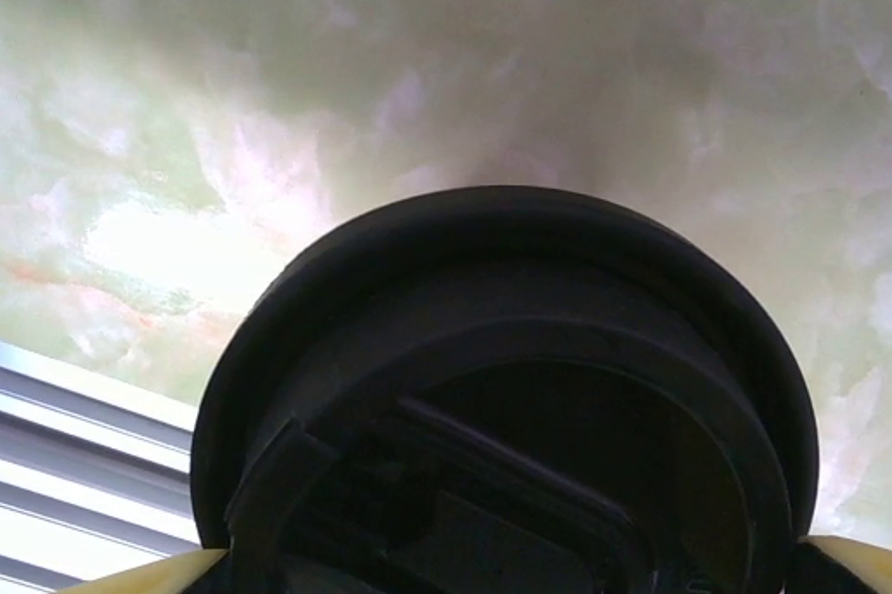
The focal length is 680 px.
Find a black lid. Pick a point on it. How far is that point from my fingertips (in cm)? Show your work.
Where the fingertips would meet: at (516, 575), depth ≈ 9.3 cm
Black lid: at (504, 452), depth ≈ 7.9 cm
Forward = object depth - fingertip depth = 7.9 - 9.3 = -1.4 cm
Right of the fingertips ≈ -0.2 cm
Down from the fingertips ≈ -2.0 cm
Total distance = √(forward² + right² + down²) = √((-1.4)² + (-0.2)² + (-2.0)²) = 2.4 cm
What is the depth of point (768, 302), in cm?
20.4
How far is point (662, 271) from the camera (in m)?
0.090
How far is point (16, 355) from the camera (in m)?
0.207
